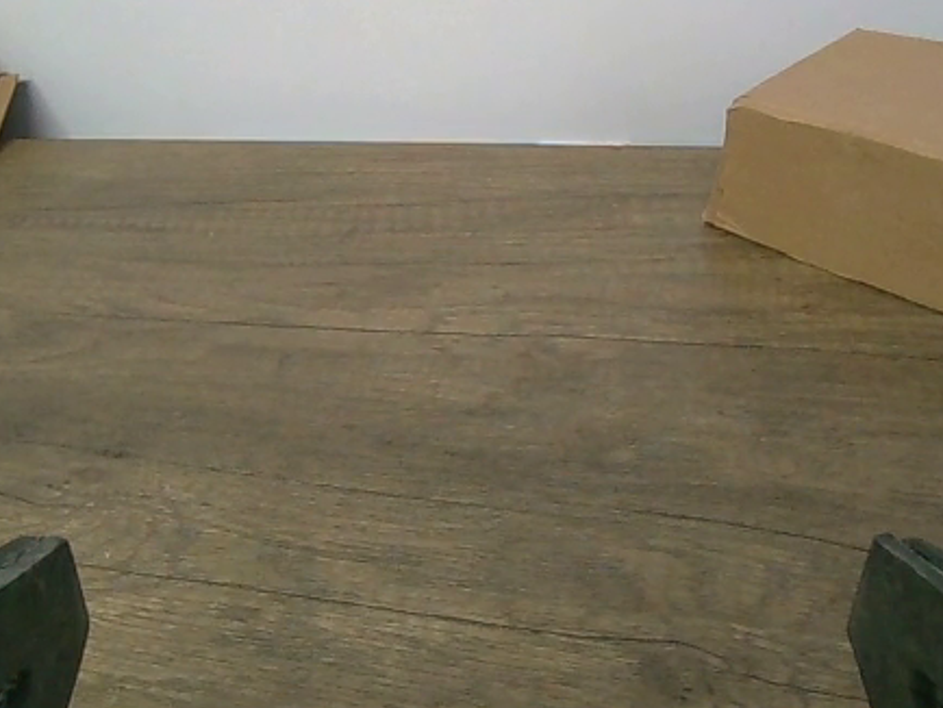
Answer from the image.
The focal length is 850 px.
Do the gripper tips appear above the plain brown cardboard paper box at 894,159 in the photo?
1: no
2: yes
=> 1
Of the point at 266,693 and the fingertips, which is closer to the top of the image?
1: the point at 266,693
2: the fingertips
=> 2
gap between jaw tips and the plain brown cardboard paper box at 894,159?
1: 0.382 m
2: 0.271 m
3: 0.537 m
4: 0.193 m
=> 2
